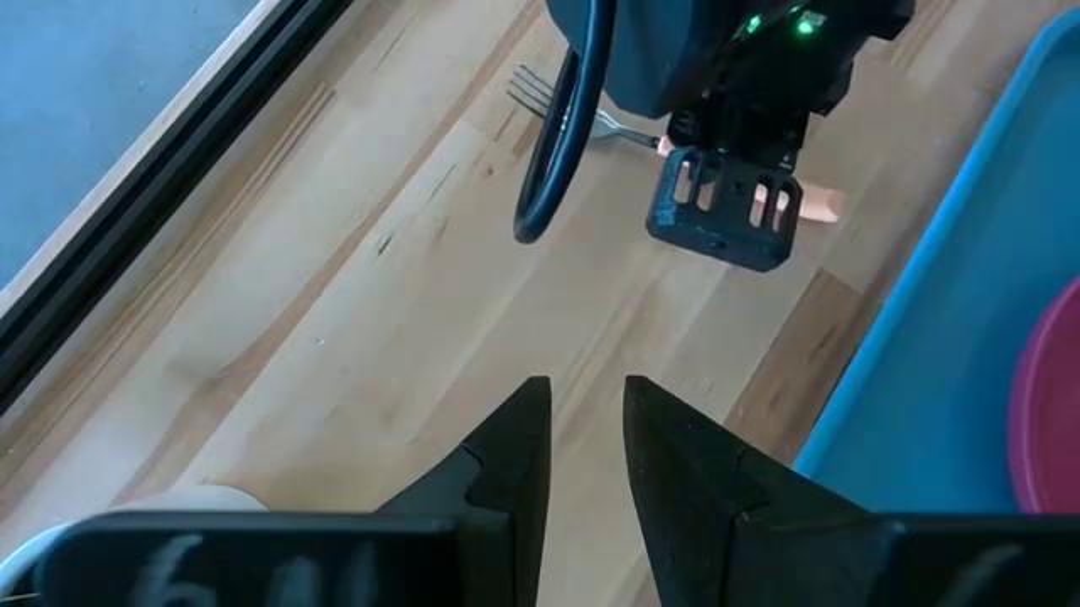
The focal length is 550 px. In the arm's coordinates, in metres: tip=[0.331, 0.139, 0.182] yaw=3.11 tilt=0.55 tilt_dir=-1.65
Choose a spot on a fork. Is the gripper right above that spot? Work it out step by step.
Fork: at (530, 90)
Where the gripper would land: (554, 413)
Error right in the image: about -0.014 m
Error up in the image: about 0.190 m
Image right, in the arm's axes = (cos(yaw), sin(yaw)) = (cos(3.11), sin(3.11)) = (-1.000, 0.032)
Image up, in the arm's axes = (-sin(yaw), cos(yaw)) = (-0.032, -1.000)
Move = error right * image right + error up * image up = -0.014 * (-1.000, 0.032) + 0.190 * (-0.032, -1.000) = (0.008, -0.190) m
Target = tip + move = (0.331, 0.139) + (0.008, -0.190) = (0.339, -0.051) m
Distance to move = sqrt(0.008^2 + (-0.190)^2) = 0.190 m
Lined up (within 0.02 m)? 0.190 >= 0.02, so no
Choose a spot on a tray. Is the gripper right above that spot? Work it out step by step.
Tray: at (905, 445)
Where the gripper would land: (554, 413)
Error right in the image: about 0.197 m
Error up in the image: about -0.019 m
Image right, in the arm's axes = (cos(yaw), sin(yaw)) = (cos(3.11), sin(3.11)) = (-1.000, 0.032)
Image up, in the arm's axes = (-sin(yaw), cos(yaw)) = (-0.032, -1.000)
Move = error right * image right + error up * image up = 0.197 * (-1.000, 0.032) + (-0.019) * (-0.032, -1.000) = (-0.196, 0.025) m
Target = tip + move = (0.331, 0.139) + (-0.196, 0.025) = (0.135, 0.164) m
Distance to move = sqrt((-0.196)^2 + 0.025^2) = 0.198 m
Lined up (within 0.02 m)? 0.198 >= 0.02, so no
